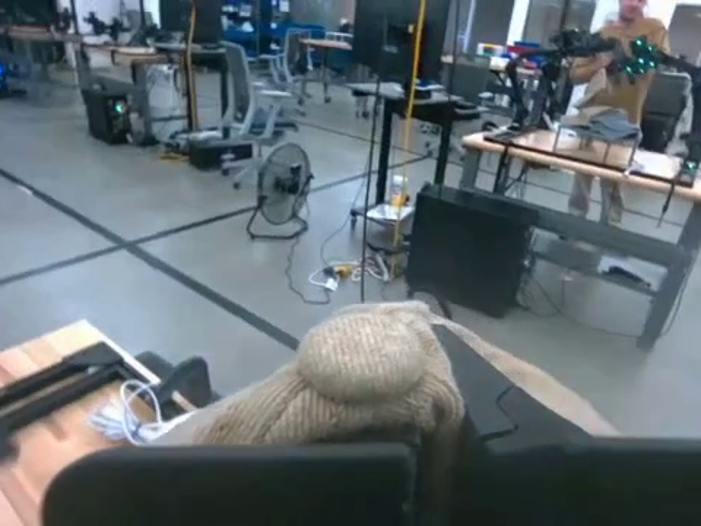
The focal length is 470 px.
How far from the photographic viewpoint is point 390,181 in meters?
3.583

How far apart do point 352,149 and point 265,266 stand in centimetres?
262.4

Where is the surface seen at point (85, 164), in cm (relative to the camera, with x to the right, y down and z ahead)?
(-226.8, -84.5, 415.7)

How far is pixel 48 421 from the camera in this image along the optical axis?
64.0 cm

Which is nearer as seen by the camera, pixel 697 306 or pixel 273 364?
pixel 273 364

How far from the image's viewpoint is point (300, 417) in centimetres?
6.7

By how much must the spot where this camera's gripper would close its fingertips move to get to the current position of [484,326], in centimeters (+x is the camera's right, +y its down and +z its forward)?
(68.0, 31.1, 231.5)

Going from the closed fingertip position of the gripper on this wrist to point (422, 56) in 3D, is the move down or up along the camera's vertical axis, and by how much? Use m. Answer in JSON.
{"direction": "up", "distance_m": 1.090}

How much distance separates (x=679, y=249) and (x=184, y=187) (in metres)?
3.407

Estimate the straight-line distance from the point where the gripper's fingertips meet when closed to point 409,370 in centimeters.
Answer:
4.2

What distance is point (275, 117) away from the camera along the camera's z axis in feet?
12.480

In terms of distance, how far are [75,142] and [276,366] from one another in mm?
3909

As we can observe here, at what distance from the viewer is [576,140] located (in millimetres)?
2396

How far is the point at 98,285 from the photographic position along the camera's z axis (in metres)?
2.535

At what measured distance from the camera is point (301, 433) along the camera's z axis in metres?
0.066

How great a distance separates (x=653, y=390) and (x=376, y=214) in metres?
1.902

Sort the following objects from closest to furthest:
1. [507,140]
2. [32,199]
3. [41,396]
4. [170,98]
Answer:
[41,396], [507,140], [32,199], [170,98]

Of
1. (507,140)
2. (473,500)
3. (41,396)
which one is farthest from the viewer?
(507,140)

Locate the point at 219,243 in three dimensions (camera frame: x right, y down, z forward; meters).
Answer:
(-0.829, -0.125, 3.064)

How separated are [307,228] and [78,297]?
1.476m

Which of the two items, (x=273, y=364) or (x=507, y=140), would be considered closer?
(x=273, y=364)

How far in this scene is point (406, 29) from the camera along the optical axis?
2518mm

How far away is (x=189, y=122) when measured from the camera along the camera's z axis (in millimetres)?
4640

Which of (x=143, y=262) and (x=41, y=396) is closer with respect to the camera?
(x=41, y=396)

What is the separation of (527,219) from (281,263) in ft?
4.727

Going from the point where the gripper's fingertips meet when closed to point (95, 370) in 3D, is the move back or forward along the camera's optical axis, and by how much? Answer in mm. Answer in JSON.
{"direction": "forward", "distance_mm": 598}

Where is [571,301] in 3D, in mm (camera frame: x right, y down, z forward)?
(1262, 221, 2625)
